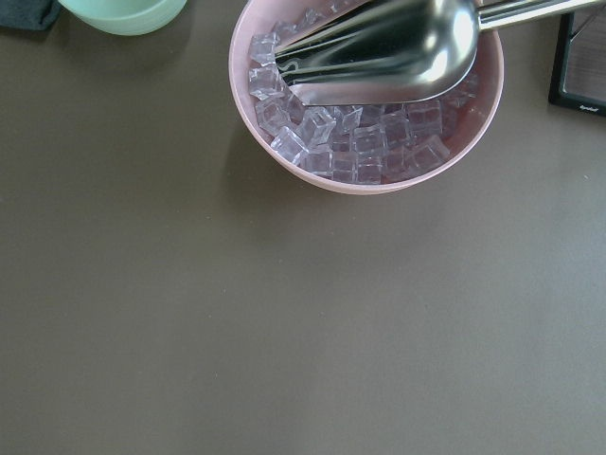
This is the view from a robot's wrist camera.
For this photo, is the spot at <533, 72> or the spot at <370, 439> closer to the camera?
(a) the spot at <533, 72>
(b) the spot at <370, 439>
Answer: b
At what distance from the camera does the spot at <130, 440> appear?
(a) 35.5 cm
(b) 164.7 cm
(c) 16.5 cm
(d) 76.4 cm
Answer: a
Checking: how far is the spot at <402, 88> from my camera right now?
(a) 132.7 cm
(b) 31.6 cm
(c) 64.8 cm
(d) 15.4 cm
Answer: b
